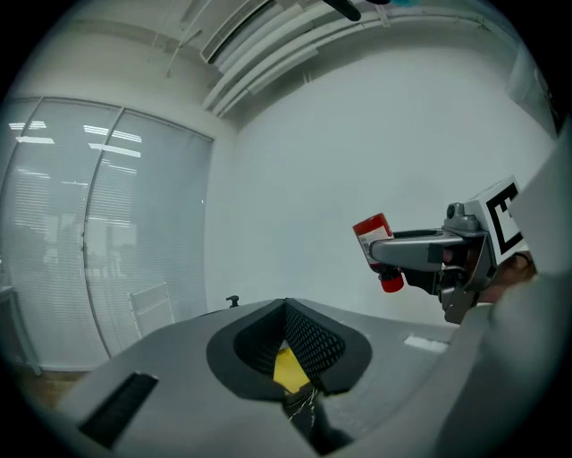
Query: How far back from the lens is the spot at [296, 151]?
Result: 93.4 centimetres
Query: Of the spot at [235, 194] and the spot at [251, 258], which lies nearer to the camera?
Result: the spot at [251, 258]
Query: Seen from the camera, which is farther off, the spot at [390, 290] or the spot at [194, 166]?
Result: the spot at [194, 166]
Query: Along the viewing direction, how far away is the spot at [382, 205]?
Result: 58.4 centimetres
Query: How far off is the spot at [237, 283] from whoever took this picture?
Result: 124.6 centimetres
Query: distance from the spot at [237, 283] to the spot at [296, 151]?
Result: 129.3 centimetres
